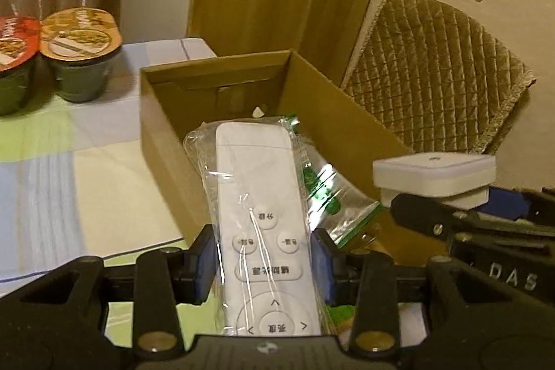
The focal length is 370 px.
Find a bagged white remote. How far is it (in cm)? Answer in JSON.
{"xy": [269, 292], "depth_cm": 13.3}
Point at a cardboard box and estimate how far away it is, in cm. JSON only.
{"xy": [184, 96], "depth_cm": 44.2}
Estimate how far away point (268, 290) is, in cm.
13.3
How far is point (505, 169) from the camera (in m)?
0.702
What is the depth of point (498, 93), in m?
0.618
